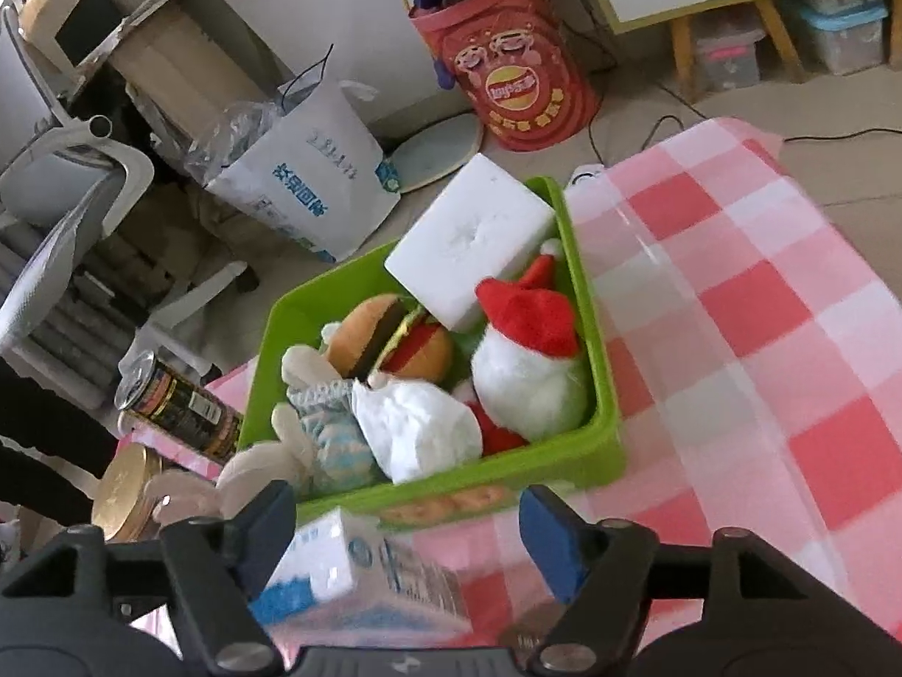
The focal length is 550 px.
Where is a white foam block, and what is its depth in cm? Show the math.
Position in the image: (484, 226)
Edges: (421, 303), (521, 184)
Size in pixels = √((521 − 421)² + (303 − 184)²) = 155 px
Actual size ≈ 9.7 cm
Depth = focal length × actual size / size in pixels = 550 × 9.7 / 155 = 34.4 cm
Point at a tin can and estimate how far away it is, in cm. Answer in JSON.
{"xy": [152, 391], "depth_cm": 38.3}
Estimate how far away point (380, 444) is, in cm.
29.4
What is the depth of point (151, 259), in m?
1.655
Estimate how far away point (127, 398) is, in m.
0.385
